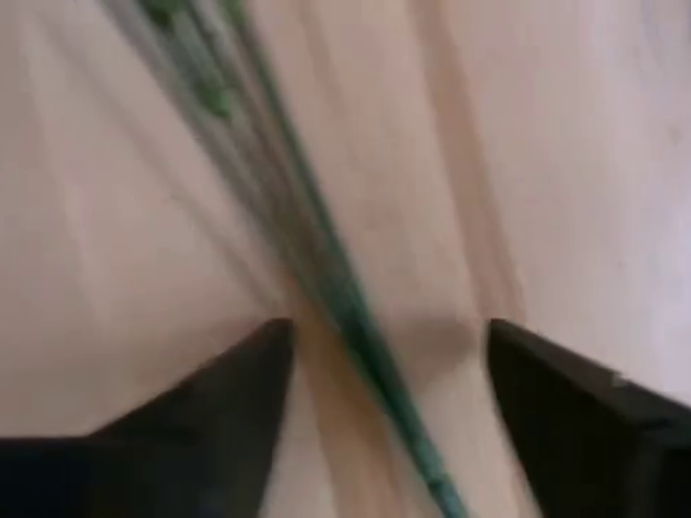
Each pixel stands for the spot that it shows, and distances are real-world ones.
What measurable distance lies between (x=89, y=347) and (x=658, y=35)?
148 millimetres

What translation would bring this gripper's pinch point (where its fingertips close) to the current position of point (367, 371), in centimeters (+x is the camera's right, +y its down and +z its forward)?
(-0.7, 0.7, -0.3)

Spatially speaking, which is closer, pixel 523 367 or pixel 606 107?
pixel 523 367

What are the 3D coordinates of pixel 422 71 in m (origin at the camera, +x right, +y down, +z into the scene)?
(0.017, -0.042, 0.104)

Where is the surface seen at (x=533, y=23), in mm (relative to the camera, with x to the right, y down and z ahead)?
(43, -54, 106)

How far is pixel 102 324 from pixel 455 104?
0.092 meters

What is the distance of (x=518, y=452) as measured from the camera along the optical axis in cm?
8.9

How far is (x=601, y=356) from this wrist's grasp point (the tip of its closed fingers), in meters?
0.051

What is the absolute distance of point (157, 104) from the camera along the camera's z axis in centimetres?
9.9

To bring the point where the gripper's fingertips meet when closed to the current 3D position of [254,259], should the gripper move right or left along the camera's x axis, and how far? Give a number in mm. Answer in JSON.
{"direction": "left", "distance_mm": 32}

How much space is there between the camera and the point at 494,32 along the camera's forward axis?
0.105 meters

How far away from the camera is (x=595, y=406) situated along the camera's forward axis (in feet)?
0.216

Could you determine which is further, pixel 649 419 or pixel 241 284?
pixel 241 284

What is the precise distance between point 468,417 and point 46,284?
9.8cm

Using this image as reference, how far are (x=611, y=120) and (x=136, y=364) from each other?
0.400ft

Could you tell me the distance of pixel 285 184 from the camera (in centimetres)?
10.2

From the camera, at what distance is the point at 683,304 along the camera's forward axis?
11.3 centimetres

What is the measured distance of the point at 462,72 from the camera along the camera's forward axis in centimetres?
10.5

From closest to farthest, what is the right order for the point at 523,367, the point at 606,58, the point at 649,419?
the point at 649,419
the point at 523,367
the point at 606,58

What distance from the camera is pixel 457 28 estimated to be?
10.4 cm

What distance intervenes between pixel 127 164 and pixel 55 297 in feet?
0.105

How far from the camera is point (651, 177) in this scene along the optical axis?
111mm

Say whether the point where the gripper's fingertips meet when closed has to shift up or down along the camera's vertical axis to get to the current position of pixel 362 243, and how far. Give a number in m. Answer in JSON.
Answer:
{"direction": "up", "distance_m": 0.022}

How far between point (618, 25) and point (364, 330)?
0.304 ft

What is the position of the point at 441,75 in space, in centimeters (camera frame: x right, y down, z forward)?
(2.2, -4.1, 10.4)

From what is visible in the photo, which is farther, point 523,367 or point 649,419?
point 523,367

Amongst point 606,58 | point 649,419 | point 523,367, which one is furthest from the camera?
point 606,58
